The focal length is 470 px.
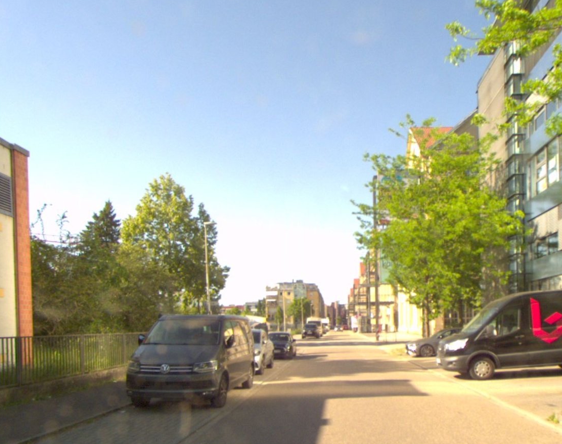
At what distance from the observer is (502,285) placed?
22.1 meters

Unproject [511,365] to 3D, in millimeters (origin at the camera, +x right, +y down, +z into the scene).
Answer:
(6428, 3878, 11719)

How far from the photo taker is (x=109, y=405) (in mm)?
10139

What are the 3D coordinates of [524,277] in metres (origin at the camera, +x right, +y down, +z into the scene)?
(13.39, 2.90, 24.02)

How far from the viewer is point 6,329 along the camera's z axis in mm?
12225

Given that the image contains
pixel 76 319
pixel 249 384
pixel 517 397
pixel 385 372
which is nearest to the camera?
pixel 517 397

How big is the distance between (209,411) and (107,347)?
5.81m

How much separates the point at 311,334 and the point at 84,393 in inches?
1542

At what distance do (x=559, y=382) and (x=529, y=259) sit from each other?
14.0 m

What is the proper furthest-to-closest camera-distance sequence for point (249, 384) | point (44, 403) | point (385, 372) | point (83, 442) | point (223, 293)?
point (223, 293), point (385, 372), point (249, 384), point (44, 403), point (83, 442)

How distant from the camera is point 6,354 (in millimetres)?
12040

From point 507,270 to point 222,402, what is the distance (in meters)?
21.4

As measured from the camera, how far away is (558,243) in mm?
22487

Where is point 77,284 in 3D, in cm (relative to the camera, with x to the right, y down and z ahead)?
(-709, 234, 1756)

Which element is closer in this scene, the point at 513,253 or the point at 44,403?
the point at 44,403

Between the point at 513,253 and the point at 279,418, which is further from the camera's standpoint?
the point at 513,253

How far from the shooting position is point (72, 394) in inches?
457

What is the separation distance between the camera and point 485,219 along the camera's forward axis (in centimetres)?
2301

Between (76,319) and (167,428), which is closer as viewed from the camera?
(167,428)

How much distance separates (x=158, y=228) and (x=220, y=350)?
2959 cm

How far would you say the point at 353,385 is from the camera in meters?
12.4

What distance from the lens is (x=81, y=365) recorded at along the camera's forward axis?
12474 mm

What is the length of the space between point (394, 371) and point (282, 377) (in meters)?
4.17
